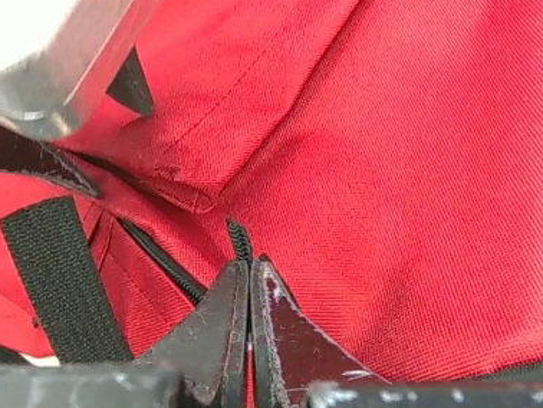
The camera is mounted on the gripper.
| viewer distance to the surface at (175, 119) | 0.25 m. |
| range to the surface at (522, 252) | 0.20 m. |
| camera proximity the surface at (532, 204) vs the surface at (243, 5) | The surface at (532, 204). |
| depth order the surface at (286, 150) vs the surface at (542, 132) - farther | The surface at (286, 150). |
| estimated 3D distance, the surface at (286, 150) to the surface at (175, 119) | 0.05 m. |
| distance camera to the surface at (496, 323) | 0.20 m. |
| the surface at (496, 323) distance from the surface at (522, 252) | 0.03 m. |
